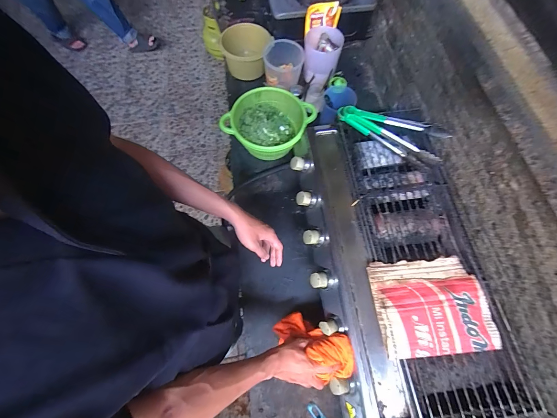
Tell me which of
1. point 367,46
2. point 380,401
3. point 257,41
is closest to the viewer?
point 380,401

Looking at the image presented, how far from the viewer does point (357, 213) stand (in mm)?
711

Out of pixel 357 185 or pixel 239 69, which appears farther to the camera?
pixel 239 69

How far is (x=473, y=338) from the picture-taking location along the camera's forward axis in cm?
56.2

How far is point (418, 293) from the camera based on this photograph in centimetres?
60.3

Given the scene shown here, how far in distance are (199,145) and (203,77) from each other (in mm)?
639

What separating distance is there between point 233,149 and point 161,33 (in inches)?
75.31

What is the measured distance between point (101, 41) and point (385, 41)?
86.96 inches

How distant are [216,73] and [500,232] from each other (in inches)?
81.10

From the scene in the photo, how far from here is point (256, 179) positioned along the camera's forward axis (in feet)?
3.071

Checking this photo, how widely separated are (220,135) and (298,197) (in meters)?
1.224

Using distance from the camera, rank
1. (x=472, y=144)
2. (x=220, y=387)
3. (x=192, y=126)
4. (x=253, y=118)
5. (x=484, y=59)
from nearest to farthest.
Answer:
(x=220, y=387)
(x=484, y=59)
(x=472, y=144)
(x=253, y=118)
(x=192, y=126)

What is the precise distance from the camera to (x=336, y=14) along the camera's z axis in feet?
3.195

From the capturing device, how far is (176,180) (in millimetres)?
504

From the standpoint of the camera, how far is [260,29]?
3.447 feet

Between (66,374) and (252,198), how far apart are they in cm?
75.1

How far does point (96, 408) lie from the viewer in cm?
22.2

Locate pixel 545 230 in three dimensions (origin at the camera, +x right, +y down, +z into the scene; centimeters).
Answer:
(60.6, 4.8, 60.9)

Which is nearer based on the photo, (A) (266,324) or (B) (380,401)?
(B) (380,401)

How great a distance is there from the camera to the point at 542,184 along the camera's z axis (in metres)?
0.579

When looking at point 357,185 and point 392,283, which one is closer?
point 392,283

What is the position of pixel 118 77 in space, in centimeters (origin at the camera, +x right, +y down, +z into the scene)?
(-117.6, -96.9, 198.1)

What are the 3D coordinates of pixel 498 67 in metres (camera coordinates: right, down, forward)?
(0.539, -0.347, 0.659)
